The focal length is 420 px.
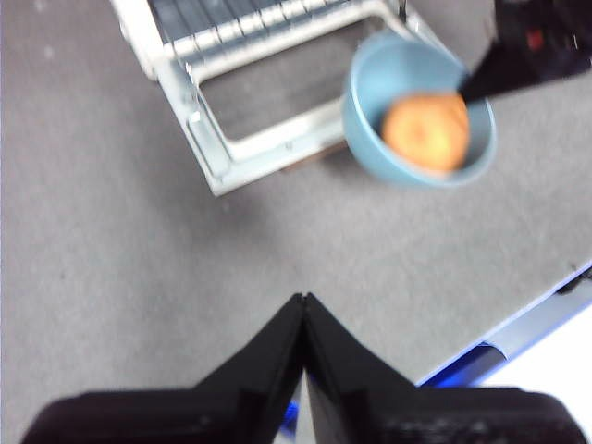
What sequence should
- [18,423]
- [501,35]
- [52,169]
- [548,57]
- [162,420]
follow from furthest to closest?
[52,169], [18,423], [501,35], [548,57], [162,420]

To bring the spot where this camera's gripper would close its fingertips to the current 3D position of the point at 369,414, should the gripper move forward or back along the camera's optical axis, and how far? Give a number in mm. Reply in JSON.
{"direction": "back", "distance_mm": 70}

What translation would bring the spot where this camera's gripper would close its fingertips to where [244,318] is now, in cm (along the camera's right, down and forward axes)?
(-5.6, 6.0, 27.1)

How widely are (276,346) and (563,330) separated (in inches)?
16.67

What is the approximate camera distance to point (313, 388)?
106 millimetres

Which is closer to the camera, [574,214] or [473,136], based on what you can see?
[473,136]

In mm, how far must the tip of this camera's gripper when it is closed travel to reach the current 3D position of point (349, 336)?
25

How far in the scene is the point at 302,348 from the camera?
11.2 cm

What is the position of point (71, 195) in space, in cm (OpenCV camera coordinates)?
(-23.6, -2.8, 43.1)

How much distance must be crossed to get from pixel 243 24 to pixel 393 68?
0.181 metres

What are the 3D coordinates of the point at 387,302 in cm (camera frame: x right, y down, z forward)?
(8.1, 7.6, 40.4)

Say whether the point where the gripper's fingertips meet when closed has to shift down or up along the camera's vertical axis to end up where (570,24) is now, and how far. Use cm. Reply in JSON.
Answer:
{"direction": "up", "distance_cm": 15.4}

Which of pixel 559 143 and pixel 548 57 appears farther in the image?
pixel 559 143

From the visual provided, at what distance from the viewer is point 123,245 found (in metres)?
0.414

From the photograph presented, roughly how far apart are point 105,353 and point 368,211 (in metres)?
0.283

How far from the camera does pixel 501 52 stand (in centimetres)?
30.5

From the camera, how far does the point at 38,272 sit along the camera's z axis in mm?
402

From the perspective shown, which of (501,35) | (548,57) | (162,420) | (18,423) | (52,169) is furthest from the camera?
(52,169)

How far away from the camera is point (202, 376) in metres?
0.375

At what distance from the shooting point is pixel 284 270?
1.351 ft

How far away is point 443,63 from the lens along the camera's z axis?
1.198 ft

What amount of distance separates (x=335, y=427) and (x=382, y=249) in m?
0.352

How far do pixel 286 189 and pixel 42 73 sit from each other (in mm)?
314

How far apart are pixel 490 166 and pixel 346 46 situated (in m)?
0.222

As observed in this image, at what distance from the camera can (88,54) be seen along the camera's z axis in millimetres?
494

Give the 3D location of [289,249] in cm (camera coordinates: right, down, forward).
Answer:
(-1.4, 2.7, 42.0)

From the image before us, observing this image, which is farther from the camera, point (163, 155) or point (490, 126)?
point (163, 155)
